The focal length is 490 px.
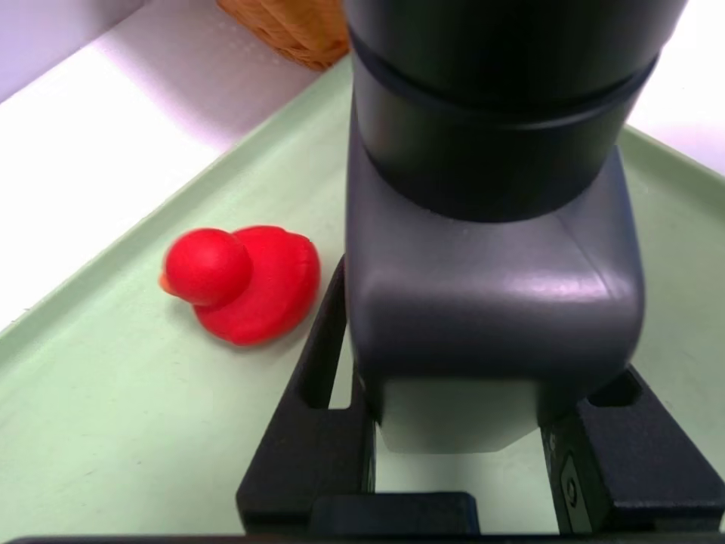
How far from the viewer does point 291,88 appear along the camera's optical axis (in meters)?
0.253

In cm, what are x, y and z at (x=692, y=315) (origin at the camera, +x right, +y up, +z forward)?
(11.1, -1.5, 15.3)

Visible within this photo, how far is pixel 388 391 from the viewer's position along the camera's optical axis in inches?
2.85

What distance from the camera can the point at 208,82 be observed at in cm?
27.0

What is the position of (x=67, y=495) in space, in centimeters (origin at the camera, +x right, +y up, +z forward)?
(-10.5, -8.0, 18.3)

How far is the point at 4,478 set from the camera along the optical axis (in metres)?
0.192

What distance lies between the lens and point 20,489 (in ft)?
0.619

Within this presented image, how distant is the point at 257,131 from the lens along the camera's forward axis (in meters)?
0.224

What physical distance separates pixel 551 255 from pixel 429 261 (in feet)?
0.050

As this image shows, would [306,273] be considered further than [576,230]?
Yes

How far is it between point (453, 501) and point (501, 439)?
4.7cm

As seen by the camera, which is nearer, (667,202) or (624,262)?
(624,262)

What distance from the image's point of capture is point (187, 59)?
28.4 centimetres

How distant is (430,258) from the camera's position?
0.199 ft

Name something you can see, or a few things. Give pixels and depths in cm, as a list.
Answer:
- red rubber duck (245, 284): 17.1 cm

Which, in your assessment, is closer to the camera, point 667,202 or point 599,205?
point 599,205

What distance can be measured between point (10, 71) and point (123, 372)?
213mm

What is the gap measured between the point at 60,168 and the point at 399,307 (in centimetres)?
27.0
